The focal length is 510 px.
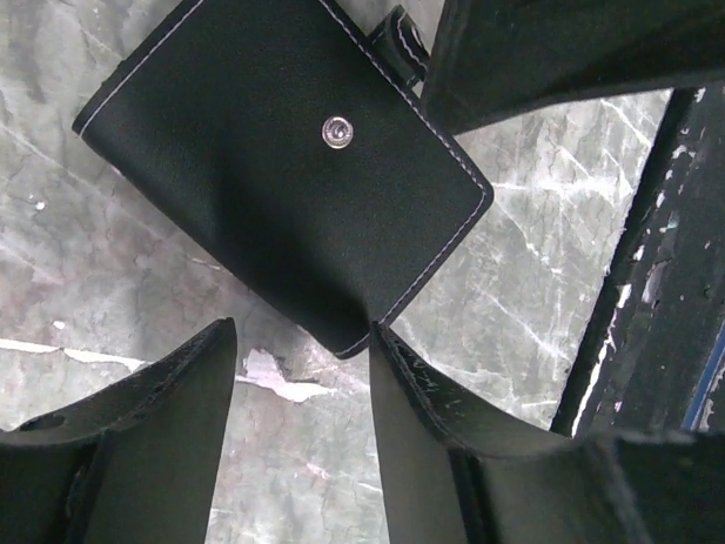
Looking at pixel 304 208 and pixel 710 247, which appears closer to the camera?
pixel 304 208

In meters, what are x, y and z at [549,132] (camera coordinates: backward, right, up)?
(-0.189, 0.067, 0.051)

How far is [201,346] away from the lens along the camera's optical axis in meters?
0.114

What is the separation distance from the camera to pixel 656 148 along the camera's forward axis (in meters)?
0.209

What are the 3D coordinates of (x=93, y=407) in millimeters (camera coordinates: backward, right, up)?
(-79, -44, -22)

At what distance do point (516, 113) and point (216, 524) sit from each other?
0.548 ft

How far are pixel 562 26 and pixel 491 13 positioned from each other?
1.3cm

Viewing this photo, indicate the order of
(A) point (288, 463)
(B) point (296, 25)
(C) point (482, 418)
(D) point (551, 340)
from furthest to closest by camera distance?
(D) point (551, 340)
(A) point (288, 463)
(B) point (296, 25)
(C) point (482, 418)

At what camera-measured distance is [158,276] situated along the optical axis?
0.506 feet

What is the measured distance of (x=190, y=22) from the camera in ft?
0.412

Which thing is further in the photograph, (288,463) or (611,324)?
(611,324)

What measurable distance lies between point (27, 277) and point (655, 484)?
160 mm

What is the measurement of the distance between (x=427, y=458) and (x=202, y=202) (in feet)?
0.309

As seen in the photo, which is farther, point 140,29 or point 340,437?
point 340,437

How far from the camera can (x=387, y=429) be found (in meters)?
0.116

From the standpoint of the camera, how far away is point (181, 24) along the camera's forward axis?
0.125m

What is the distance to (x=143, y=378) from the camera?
94mm

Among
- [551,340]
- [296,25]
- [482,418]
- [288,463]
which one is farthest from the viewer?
[551,340]

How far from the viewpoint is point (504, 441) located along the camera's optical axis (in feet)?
0.223

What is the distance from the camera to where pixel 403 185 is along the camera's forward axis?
154 mm

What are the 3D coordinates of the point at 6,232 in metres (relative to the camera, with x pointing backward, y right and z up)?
(-0.137, -0.103, 0.012)

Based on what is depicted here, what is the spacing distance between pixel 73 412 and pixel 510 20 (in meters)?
0.101

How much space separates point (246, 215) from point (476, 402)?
0.273ft
